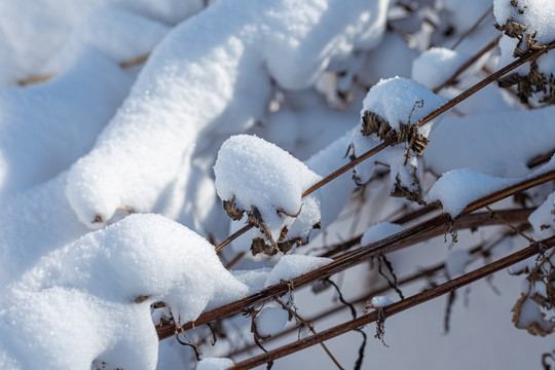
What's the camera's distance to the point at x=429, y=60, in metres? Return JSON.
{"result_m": 0.541}

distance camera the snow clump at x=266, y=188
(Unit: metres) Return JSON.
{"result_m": 0.430}

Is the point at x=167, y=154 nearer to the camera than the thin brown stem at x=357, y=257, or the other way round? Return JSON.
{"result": "thin brown stem at x=357, y=257"}

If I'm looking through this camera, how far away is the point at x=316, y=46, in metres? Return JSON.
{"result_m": 0.582}

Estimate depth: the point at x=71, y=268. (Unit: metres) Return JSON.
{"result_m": 0.428}

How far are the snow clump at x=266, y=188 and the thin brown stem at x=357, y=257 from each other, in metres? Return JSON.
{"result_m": 0.070}

